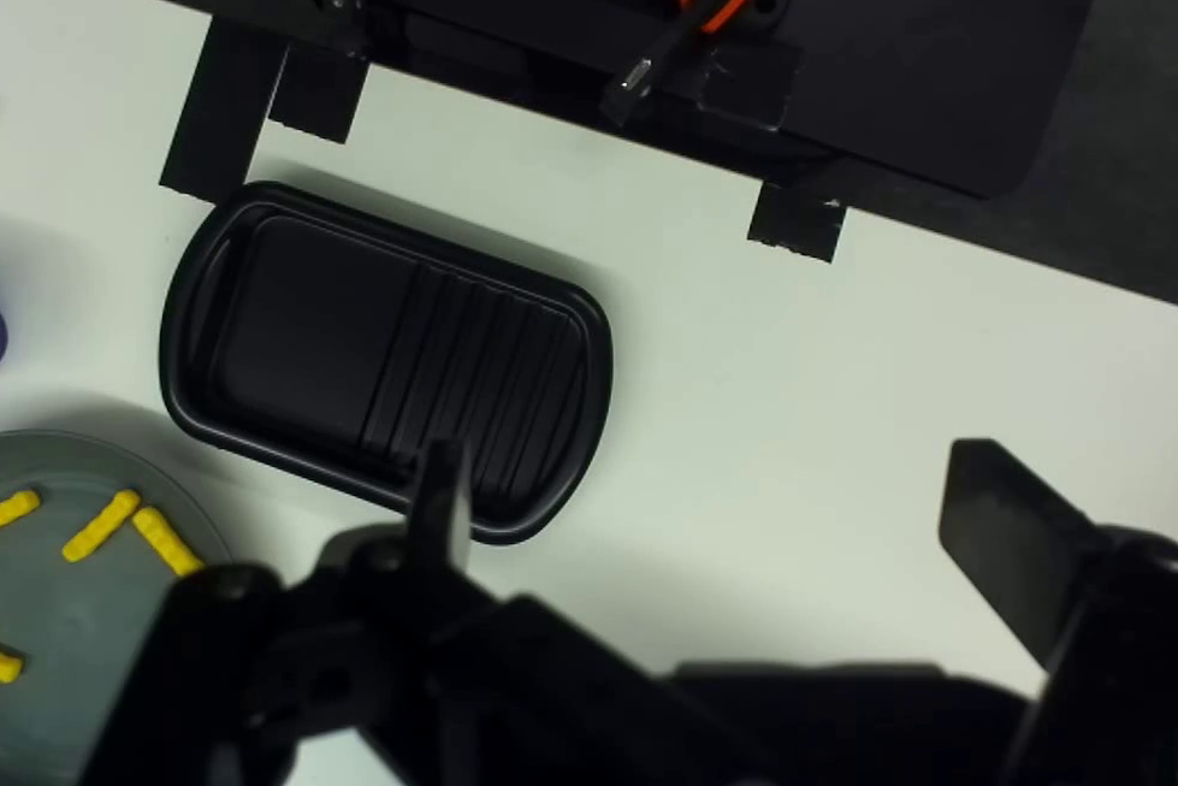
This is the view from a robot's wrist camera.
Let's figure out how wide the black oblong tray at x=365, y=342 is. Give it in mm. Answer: 154 millimetres
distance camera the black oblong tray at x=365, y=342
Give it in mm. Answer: 528 millimetres
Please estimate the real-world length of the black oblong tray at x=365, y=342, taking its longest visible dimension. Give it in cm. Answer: 26 centimetres
